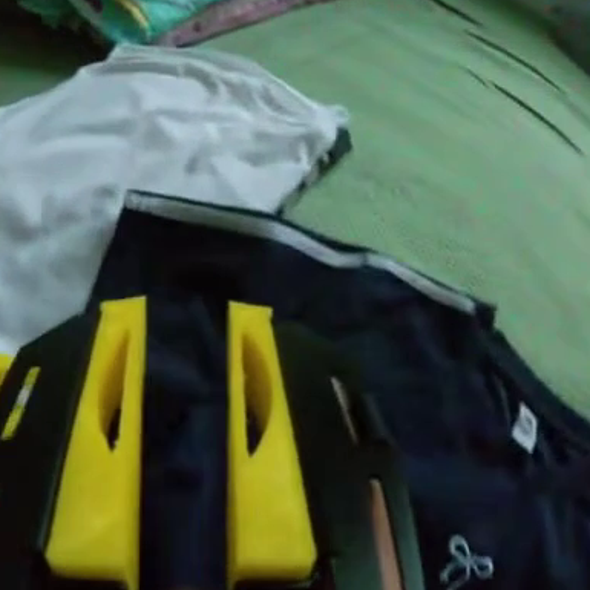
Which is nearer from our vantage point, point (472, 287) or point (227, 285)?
point (227, 285)

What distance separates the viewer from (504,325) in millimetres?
372

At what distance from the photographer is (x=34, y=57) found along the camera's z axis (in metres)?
0.45

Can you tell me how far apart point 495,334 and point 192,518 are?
0.28 metres

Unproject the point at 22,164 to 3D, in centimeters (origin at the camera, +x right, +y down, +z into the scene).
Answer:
(-20.9, -10.8, 28.3)

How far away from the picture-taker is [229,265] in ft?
0.93

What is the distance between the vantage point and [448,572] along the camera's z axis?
25.0cm

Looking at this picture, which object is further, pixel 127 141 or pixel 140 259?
pixel 127 141

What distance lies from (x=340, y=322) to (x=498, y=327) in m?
0.16

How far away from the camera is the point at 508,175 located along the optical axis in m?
0.50

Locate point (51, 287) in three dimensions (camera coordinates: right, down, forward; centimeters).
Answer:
(-17.1, -0.8, 26.9)

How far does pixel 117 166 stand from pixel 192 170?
0.06 m

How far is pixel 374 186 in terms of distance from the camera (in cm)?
42.8

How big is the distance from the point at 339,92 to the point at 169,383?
17.41 inches

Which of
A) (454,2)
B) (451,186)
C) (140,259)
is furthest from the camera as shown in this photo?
(454,2)

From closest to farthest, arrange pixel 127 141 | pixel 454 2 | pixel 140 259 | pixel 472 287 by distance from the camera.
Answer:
1. pixel 140 259
2. pixel 127 141
3. pixel 472 287
4. pixel 454 2

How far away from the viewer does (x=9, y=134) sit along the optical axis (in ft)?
0.98

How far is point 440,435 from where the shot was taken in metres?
0.30

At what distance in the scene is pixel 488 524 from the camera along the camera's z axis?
268 mm

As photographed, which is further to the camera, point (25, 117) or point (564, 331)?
point (564, 331)

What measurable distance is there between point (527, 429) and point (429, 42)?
0.68 meters

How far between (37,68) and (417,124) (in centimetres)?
48.6

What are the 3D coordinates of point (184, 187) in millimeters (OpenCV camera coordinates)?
(-82, -83, 314)
